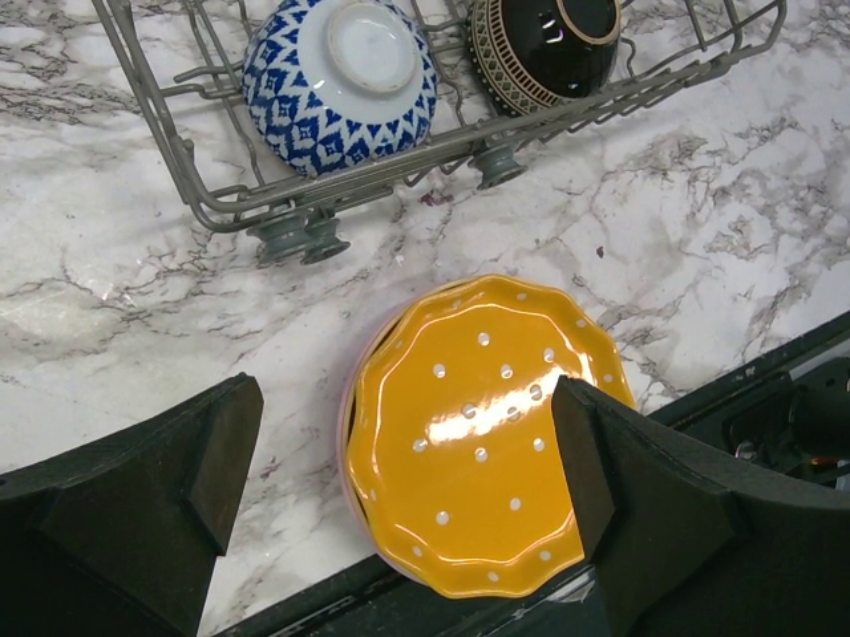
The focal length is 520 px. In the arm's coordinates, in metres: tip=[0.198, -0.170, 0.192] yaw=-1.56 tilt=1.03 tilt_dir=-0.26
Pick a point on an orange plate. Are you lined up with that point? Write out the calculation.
Orange plate: pixel (456, 471)
Spot straight below the gripper: (296, 382)
Offset right in the image ≈ 0.093 m
Offset up in the image ≈ -0.055 m
Image right, in the arm's axes = (cos(yaw), sin(yaw)) = (cos(-1.56), sin(-1.56)) = (0.011, -1.000)
Image up, in the arm's axes = (-sin(yaw), cos(yaw)) = (1.000, 0.011)
Move = offset right * image right + offset up * image up = 0.093 * (0.011, -1.000) + (-0.055) * (1.000, 0.011) = (-0.054, -0.094) m
Goal = tip + move = (0.198, -0.170) + (-0.054, -0.094) = (0.144, -0.264) m
Length of the move = sqrt((-0.054)^2 + (-0.094)^2) = 0.108 m
Lined up (within 0.02 m)? 0.108 >= 0.02, so no
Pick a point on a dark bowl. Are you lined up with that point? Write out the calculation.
Dark bowl: pixel (541, 52)
Spot straight below the gripper: (296, 382)
Offset right in the image ≈ 0.134 m
Offset up in the image ≈ 0.207 m
Image right, in the arm's axes = (cos(yaw), sin(yaw)) = (cos(-1.56), sin(-1.56)) = (0.011, -1.000)
Image up, in the arm's axes = (-sin(yaw), cos(yaw)) = (1.000, 0.011)
Move = offset right * image right + offset up * image up = 0.134 * (0.011, -1.000) + 0.207 * (1.000, 0.011) = (0.208, -0.132) m
Goal = tip + move = (0.198, -0.170) + (0.208, -0.132) = (0.406, -0.302) m
Length of the move = sqrt(0.208^2 + (-0.132)^2) = 0.246 m
Lined up (within 0.02 m)? 0.246 >= 0.02, so no
